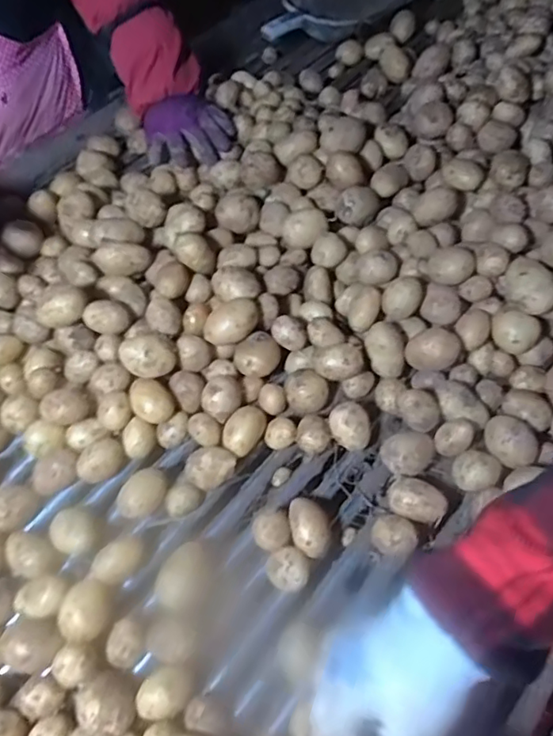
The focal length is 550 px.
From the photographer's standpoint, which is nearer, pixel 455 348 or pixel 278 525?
pixel 278 525

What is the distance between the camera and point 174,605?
1.617ft

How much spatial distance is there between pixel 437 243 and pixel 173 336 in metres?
0.327

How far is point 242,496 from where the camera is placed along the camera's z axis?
1.851 feet

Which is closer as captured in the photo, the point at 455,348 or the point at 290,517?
the point at 290,517

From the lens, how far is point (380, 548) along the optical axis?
0.528m

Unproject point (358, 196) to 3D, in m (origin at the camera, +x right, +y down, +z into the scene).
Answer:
(0.101, -0.211, 0.673)

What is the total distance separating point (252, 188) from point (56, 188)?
295mm

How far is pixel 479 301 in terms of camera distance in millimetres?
616

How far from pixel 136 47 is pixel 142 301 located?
1.357ft

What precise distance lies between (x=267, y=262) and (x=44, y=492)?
1.200ft

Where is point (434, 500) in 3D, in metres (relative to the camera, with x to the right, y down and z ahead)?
(0.156, 0.131, 0.540)

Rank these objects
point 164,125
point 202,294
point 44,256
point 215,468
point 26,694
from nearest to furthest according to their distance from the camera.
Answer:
point 26,694
point 215,468
point 202,294
point 44,256
point 164,125

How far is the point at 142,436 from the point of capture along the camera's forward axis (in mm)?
583

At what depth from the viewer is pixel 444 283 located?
1.994 ft

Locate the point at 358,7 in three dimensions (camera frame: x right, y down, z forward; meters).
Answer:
(0.169, -0.743, 1.125)

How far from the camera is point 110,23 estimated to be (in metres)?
0.778

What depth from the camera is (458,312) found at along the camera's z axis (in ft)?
2.027

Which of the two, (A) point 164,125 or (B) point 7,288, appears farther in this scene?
(A) point 164,125

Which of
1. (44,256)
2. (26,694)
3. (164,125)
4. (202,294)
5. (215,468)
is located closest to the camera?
(26,694)

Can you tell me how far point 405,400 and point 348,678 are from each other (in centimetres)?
28.6

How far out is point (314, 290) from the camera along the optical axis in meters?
0.661

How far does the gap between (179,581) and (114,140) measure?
68.5 centimetres
